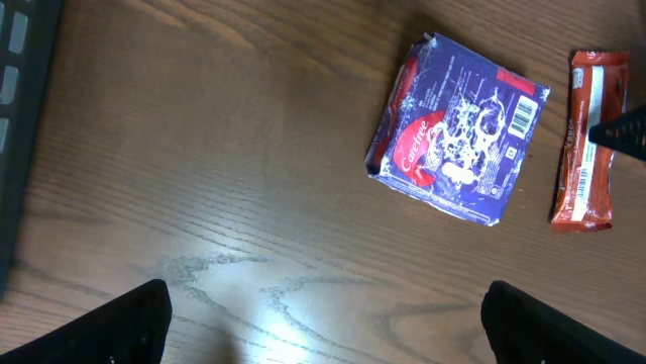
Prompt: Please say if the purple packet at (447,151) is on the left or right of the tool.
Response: right

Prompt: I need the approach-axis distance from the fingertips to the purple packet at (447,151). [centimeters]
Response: 17.5

